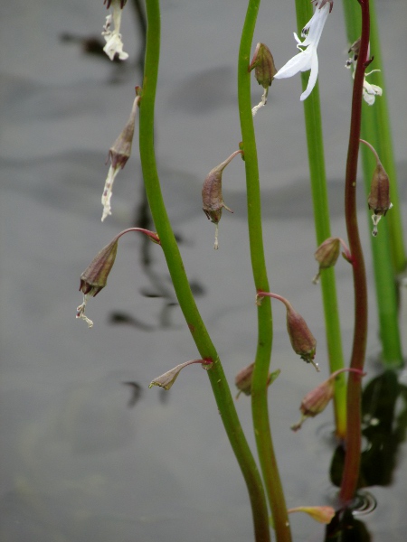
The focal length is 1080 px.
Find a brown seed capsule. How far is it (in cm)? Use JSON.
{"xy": [215, 194], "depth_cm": 20.7}
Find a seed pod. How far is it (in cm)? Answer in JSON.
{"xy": [300, 336], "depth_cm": 21.7}
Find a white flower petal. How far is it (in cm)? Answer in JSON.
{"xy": [311, 75], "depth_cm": 19.7}
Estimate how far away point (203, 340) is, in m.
0.219
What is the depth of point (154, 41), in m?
0.196
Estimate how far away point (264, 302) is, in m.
0.222
